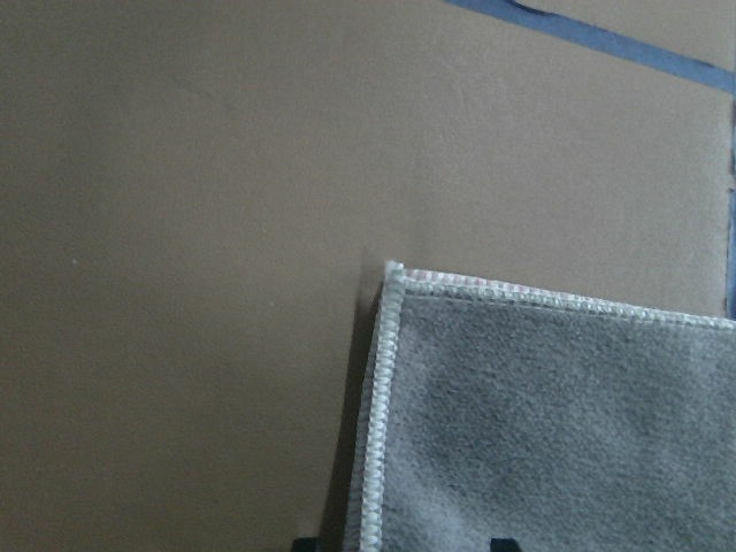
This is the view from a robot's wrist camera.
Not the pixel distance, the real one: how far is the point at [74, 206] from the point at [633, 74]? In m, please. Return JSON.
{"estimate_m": 0.209}
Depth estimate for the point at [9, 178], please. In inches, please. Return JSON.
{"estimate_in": 6.2}
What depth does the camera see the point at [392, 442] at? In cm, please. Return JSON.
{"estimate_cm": 16.9}
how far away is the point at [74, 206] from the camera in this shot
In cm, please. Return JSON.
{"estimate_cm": 16.1}
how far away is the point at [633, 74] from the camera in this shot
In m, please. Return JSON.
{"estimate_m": 0.213}
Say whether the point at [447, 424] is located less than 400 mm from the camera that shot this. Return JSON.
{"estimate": true}
